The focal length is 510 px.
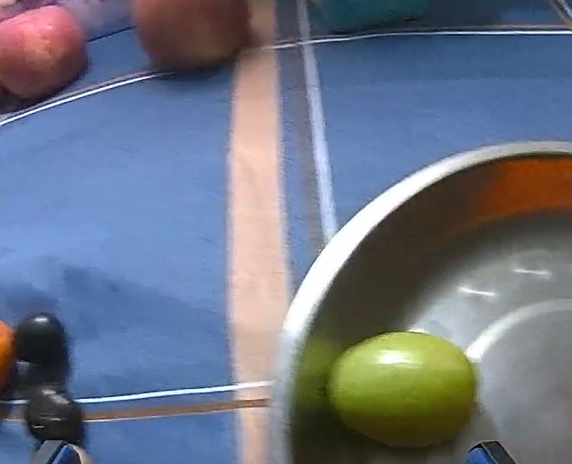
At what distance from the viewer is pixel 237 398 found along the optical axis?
7.62 inches

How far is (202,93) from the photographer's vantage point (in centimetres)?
30.8

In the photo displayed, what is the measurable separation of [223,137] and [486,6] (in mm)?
224

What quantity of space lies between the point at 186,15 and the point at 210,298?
0.602 feet

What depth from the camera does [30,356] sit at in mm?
207

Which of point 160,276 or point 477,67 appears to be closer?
point 160,276

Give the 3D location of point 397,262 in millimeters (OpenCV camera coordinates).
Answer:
(45, 11, 200)

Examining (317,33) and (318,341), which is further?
(317,33)

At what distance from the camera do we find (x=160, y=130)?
0.294 meters

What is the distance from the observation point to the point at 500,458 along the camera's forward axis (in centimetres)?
9.6

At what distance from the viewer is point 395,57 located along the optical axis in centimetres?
30.1

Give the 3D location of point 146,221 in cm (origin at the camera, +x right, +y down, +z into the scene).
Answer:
(-7.1, -0.6, 25.2)

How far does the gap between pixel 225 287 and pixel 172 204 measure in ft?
0.199

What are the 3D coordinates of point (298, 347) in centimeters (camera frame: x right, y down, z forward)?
(0.4, 3.9, 17.0)

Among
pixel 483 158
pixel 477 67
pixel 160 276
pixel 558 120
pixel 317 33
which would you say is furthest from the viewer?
pixel 317 33

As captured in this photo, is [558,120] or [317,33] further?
[317,33]

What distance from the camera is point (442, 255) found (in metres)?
0.208

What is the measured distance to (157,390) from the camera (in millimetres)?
201

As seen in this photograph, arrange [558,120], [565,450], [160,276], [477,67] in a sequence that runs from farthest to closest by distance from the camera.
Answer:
[477,67]
[558,120]
[160,276]
[565,450]

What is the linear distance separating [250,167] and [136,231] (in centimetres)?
6.7

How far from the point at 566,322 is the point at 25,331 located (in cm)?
24.0

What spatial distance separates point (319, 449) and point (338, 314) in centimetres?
4.9

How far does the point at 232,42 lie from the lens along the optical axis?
0.316 m
